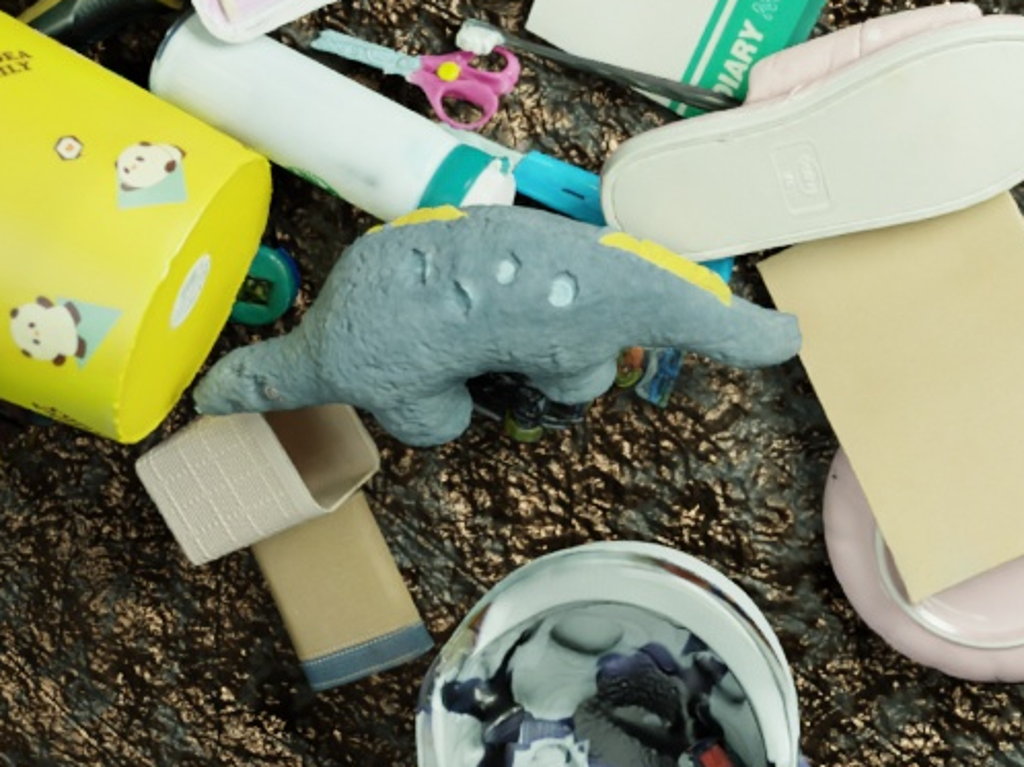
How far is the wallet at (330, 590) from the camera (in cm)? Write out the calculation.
Opposite edges: (304, 524), (376, 672)
Physical size parallel to the image plane ≈ 10.6 cm
Size in the image = √((376 - 304)² + (672 - 524)²) = 165 px
Focal length ≈ 1890 px
Depth = focal length · physical size / size in the image = 1890 · 10.6 / 165 = 121.4 cm
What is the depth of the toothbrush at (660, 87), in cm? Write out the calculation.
Opposite edges: (457, 33), (738, 100)
Physical size parallel to the image plane ≈ 16.5 cm
Size in the image = √((738 - 457)² + (100 - 33)²) = 289 px
Depth = focal length · physical size / size in the image = 1890 · 16.5 / 289 = 107.9 cm
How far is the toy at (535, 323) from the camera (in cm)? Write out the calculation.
Opposite edges: (194, 403), (720, 280)
Physical size parallel to the image plane ≈ 30.1 cm
Size in the image = √((720 - 194)² + (403 - 280)²) = 540 px
Depth = focal length · physical size / size in the image = 1890 · 30.1 / 540 = 105.3 cm
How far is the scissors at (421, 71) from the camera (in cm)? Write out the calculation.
Opposite edges: (308, 46), (520, 72)
Physical size parallel to the image plane ≈ 12.6 cm
Size in the image = √((520 - 308)² + (72 - 46)²) = 214 px
Depth = focal length · physical size / size in the image = 1890 · 12.6 / 214 = 111.3 cm
